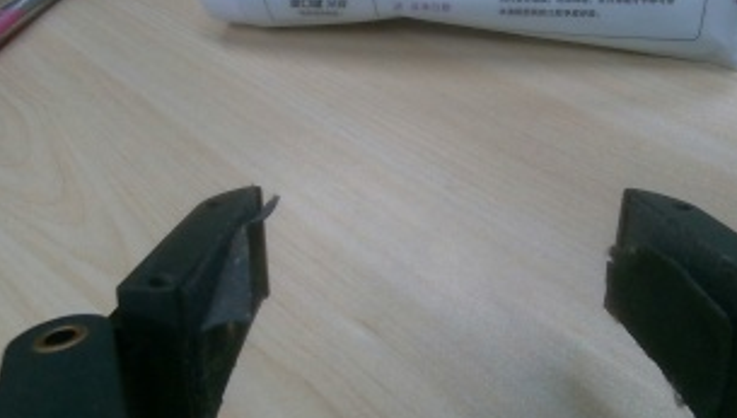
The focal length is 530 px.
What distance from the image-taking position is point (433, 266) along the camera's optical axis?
0.482ft

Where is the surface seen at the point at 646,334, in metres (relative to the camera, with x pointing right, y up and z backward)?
(0.047, -0.021, -0.087)

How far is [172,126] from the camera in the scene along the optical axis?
0.196 metres

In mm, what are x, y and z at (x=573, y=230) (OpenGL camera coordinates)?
(57, -6, -144)

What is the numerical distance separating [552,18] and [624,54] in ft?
0.101

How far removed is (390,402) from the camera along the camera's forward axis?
130 mm

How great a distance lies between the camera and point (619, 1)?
158mm

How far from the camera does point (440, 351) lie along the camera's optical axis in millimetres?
134

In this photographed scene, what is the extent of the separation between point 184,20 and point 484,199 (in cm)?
16.0

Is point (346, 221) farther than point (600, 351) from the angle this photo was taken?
Yes

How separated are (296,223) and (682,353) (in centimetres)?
11.2

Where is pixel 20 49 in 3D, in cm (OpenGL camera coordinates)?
(-15.9, 7.3, -24.3)

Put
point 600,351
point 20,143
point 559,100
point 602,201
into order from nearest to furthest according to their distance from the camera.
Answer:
point 600,351 < point 602,201 < point 559,100 < point 20,143

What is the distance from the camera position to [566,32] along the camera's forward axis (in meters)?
0.168

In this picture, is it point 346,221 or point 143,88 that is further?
point 143,88

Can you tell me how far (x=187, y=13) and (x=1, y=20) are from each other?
8.8 cm

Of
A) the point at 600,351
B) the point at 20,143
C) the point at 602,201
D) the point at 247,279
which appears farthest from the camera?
the point at 20,143

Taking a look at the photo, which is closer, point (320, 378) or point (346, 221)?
point (320, 378)

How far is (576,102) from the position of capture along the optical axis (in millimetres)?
167

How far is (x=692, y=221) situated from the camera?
0.258ft

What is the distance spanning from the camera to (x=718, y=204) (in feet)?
0.459

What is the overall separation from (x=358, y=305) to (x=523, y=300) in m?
0.044

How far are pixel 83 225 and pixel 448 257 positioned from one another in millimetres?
122
